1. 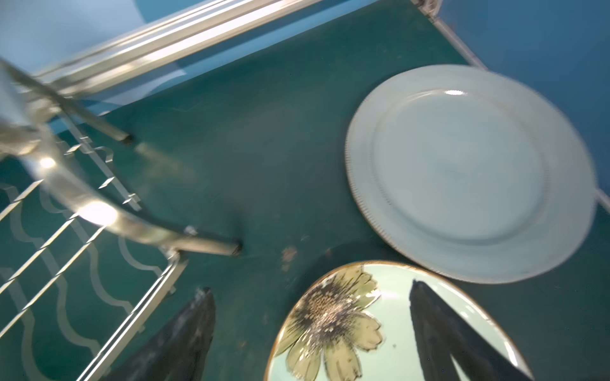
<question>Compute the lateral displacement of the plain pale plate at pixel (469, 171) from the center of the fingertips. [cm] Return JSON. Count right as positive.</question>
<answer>{"right_cm": 17.2}</answer>
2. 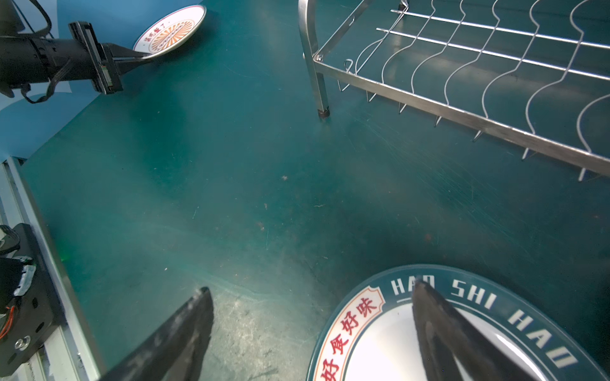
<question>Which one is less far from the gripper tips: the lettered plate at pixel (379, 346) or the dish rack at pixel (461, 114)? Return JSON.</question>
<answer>{"answer": "lettered plate"}</answer>
